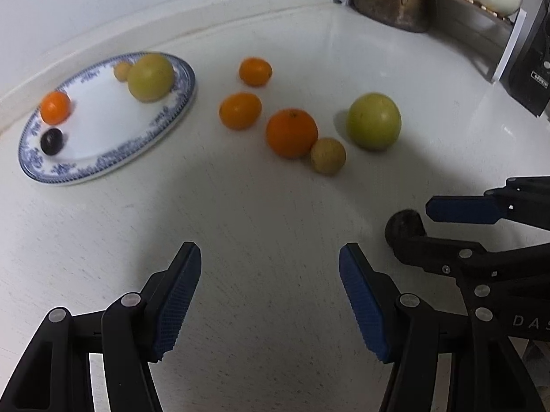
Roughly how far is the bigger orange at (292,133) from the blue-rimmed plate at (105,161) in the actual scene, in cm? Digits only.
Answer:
15.3
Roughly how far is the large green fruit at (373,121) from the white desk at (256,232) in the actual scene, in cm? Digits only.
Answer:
12.5
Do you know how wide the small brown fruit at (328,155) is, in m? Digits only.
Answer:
0.027
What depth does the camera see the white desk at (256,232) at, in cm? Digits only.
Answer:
17.7
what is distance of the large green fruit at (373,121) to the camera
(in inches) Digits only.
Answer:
8.0
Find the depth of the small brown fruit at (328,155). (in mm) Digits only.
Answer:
192
